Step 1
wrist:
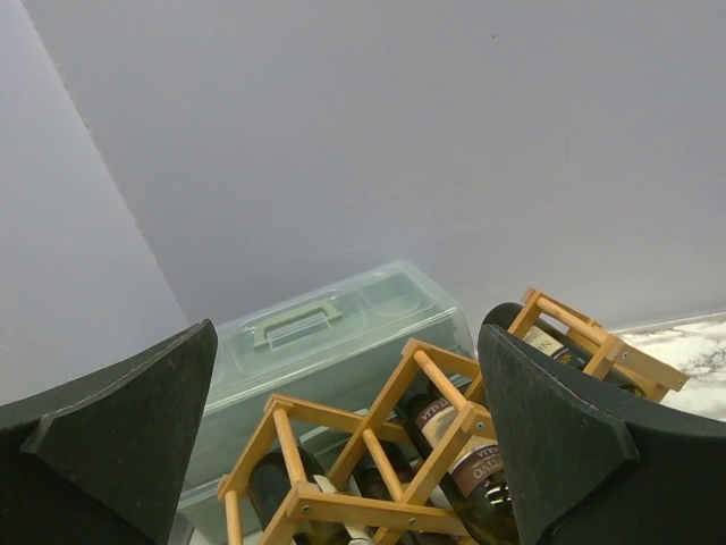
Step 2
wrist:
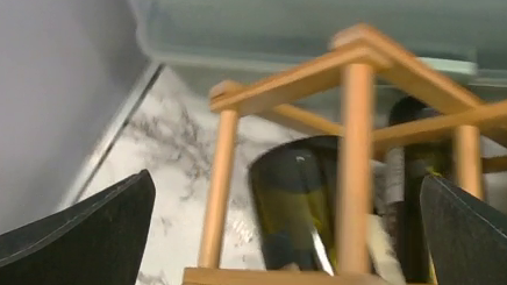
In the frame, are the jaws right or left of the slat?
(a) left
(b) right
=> (a) left
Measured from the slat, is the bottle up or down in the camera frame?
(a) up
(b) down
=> (b) down
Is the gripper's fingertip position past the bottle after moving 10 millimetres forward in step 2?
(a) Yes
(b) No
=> (b) No
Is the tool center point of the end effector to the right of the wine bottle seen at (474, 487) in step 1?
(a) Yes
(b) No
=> (b) No
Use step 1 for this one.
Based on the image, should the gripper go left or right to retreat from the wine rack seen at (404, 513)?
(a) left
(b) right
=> (a) left
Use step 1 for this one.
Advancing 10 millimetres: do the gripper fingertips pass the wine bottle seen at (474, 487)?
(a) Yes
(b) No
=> (b) No
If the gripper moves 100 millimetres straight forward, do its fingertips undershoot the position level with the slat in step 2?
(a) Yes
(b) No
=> (b) No
